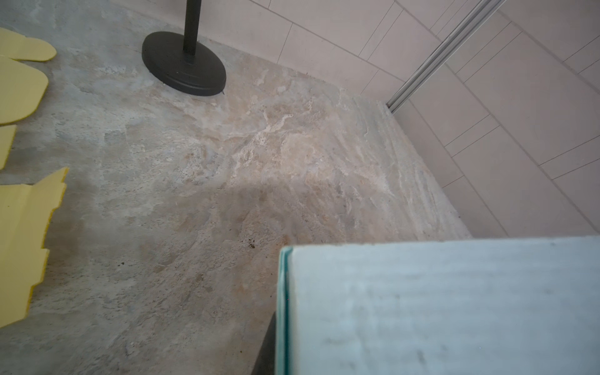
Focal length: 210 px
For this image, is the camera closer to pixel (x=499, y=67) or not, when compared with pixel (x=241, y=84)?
No

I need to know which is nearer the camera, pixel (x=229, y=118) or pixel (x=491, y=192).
pixel (x=229, y=118)

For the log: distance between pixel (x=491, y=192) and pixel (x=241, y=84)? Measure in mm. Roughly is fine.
671

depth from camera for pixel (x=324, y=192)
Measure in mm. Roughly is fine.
340

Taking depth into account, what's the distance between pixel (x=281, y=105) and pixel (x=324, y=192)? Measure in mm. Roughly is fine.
185

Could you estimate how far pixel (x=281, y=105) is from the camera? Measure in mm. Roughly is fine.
404

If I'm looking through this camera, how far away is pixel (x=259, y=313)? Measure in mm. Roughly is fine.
206

